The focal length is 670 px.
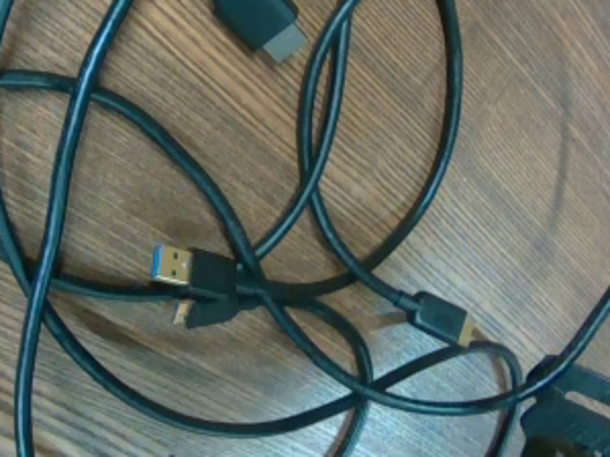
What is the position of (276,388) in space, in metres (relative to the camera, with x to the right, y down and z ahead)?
(-0.013, 0.068, 0.283)

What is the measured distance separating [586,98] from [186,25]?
8.56 inches

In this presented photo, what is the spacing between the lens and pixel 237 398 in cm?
27.3

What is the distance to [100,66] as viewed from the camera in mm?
209

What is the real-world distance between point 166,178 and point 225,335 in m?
0.070

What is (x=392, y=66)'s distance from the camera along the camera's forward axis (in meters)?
0.276

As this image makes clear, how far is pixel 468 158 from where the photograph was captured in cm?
31.2

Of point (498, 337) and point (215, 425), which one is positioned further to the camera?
point (498, 337)

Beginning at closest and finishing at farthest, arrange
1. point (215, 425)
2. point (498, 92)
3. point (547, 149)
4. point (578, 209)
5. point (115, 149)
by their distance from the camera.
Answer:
point (115, 149)
point (215, 425)
point (498, 92)
point (547, 149)
point (578, 209)

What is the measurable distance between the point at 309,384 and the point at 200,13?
162mm

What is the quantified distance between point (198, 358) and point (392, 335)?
9.9cm

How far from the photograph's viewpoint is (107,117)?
0.214 meters

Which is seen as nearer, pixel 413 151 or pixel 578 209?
pixel 413 151

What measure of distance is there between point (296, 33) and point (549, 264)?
0.209m

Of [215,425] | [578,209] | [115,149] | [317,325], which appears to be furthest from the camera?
[578,209]

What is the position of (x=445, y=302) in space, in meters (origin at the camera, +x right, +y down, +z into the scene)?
(0.060, 0.033, 0.301)

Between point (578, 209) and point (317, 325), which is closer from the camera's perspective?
point (317, 325)

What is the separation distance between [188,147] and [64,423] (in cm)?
11.0

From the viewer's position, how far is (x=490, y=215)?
13.00 inches

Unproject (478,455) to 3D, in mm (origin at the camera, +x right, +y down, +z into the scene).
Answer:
(91, 122, 372)

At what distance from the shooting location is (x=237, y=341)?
0.266 m

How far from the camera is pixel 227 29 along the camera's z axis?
0.231m

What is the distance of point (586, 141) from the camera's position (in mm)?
356
